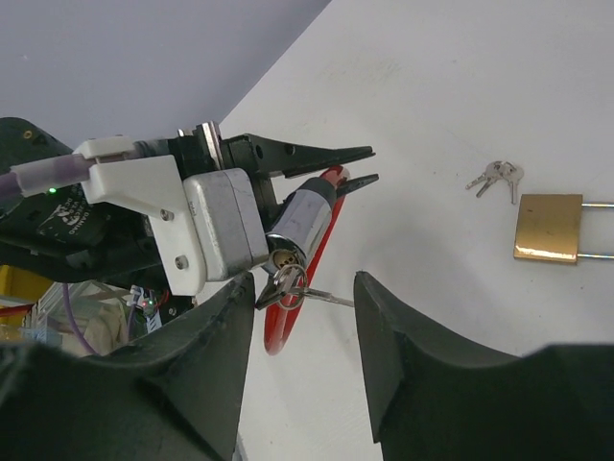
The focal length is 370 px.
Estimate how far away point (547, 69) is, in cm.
41.6
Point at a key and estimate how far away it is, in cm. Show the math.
Pixel: (512, 173)
Endpoints: (512, 164), (512, 204)
Apparent size = 204 - 164 = 40 px
Physical size ~ 4.4 cm
Distance from the camera = focal length * physical size / apparent size = 370 * 4.4 / 40 = 40.7 cm
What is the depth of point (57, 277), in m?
0.21
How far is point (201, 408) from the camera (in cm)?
7.4
